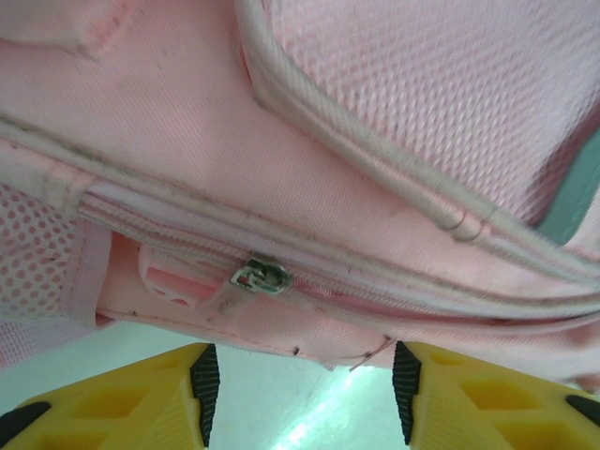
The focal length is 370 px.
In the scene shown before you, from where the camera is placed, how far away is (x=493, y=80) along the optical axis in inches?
3.14

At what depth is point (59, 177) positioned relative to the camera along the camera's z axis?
0.083 metres

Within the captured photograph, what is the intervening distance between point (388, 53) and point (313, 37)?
0.053 feet

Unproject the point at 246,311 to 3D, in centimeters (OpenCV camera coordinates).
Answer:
(-1.7, 2.7, 11.5)

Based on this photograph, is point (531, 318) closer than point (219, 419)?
Yes

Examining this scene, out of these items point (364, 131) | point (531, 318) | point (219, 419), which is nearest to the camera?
point (364, 131)

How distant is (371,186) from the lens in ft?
0.304

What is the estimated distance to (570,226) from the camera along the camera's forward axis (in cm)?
8.5

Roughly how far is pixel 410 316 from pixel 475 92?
0.212 ft

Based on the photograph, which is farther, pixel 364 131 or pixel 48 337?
pixel 48 337

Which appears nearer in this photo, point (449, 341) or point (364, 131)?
point (364, 131)

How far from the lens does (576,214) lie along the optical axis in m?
0.084

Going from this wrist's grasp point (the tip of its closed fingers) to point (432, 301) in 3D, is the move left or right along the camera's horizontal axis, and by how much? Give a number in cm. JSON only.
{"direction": "right", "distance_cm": 3.6}

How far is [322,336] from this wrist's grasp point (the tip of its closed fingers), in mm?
29

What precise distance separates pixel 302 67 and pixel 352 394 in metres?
0.159

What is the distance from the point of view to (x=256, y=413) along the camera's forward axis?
0.547ft

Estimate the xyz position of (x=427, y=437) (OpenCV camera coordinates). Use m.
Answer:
(0.025, 0.042, 0.072)

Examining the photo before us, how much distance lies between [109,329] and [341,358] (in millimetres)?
96

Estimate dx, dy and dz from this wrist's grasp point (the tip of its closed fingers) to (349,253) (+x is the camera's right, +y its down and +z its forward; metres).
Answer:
(0.011, -0.027, 0.003)

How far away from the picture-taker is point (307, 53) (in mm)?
72

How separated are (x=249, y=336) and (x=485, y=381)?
0.249 ft

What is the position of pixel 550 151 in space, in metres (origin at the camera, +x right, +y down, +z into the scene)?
(0.058, -0.017, 0.084)

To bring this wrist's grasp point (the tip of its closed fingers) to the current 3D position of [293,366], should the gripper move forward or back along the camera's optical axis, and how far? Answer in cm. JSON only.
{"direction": "forward", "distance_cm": 7.8}

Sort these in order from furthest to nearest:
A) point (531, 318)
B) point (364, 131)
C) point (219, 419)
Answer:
point (219, 419), point (531, 318), point (364, 131)

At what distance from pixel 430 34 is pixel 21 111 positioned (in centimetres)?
9.0

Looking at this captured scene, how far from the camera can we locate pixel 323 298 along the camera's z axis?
10.7 cm

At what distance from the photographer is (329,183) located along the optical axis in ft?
0.299
